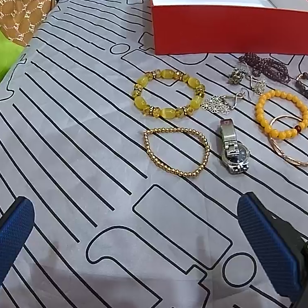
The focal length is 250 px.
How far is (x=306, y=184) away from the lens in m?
0.191

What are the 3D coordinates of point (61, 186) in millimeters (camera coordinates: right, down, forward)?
(-77, 29, 202)

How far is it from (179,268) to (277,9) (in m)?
0.274

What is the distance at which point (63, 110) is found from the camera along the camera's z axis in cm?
24.5

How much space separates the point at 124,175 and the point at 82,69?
0.493 ft

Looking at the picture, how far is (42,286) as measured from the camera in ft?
0.510

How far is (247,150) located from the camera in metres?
0.205

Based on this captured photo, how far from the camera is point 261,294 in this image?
148mm

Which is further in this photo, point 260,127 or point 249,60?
point 249,60

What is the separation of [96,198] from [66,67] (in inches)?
6.89

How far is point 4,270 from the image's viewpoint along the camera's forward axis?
78 mm

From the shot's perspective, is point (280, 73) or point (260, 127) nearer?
point (260, 127)

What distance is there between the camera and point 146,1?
1.218ft

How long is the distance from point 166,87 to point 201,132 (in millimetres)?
67

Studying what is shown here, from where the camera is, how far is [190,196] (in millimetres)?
194

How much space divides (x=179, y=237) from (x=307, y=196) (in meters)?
0.114

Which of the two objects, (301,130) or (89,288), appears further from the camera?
(301,130)

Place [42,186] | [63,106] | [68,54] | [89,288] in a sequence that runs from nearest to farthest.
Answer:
[89,288], [42,186], [63,106], [68,54]

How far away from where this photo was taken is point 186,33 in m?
0.257

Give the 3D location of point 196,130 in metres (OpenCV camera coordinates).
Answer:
(0.039, -0.022, 0.229)

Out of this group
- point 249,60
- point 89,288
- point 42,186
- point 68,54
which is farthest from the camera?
point 68,54

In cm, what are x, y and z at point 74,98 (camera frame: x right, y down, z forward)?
(-8.5, -5.8, 25.4)
